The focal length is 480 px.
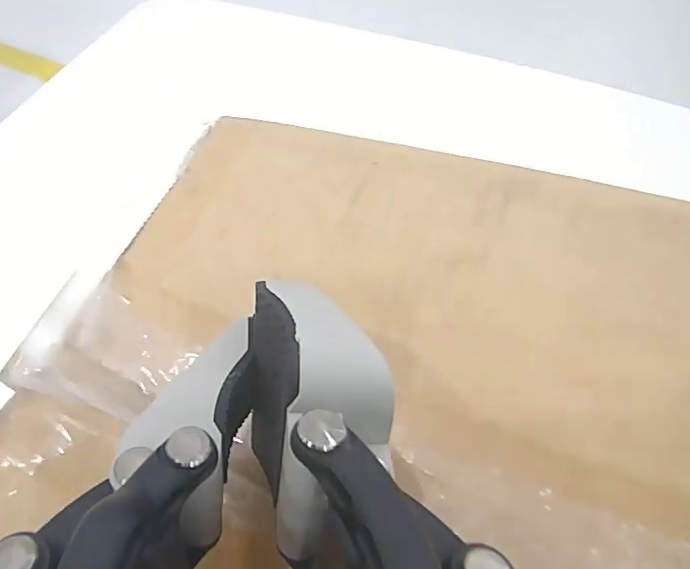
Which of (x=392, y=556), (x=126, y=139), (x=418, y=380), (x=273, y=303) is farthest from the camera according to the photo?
(x=126, y=139)

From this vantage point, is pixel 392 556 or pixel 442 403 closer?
pixel 392 556

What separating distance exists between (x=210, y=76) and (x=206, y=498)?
0.496 meters

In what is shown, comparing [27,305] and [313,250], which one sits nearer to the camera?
[313,250]

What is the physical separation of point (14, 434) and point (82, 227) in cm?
31.6

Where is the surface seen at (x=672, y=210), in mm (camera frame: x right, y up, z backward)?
(93, 21, -150)

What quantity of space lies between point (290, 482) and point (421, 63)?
1.455 feet

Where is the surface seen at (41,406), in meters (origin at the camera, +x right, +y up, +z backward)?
(-0.096, -0.038, -0.135)

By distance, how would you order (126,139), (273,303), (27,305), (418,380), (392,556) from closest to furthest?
(392,556) < (273,303) < (418,380) < (27,305) < (126,139)

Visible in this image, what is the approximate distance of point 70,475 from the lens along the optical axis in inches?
4.84

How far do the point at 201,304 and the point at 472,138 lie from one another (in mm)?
308

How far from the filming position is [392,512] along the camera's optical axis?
2.88 inches

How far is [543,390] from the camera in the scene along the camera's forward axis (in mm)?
127

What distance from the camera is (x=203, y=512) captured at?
3.13 inches

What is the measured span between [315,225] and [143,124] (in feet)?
1.258

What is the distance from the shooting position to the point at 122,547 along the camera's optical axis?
62 millimetres

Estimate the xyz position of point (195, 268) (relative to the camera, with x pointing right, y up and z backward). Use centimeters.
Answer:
(-5.2, 0.6, -16.0)

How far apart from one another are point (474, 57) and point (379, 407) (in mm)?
429

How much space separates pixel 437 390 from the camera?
0.130 metres

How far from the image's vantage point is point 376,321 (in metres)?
0.142

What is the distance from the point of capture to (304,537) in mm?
87

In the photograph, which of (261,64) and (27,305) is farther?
(261,64)

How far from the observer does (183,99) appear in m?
0.476
